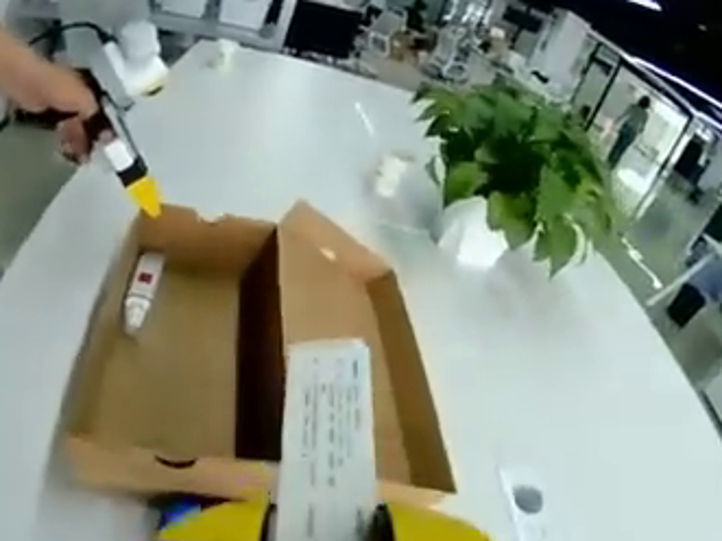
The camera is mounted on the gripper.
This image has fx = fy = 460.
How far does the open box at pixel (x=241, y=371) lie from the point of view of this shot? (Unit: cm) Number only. 43.1
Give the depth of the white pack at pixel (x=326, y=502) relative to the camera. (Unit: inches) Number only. 4.1
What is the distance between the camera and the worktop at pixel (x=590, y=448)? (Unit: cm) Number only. 53.1
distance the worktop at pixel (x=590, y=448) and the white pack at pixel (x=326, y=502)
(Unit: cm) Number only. 56.1
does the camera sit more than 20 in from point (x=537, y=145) yes
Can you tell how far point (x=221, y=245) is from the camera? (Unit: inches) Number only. 19.7
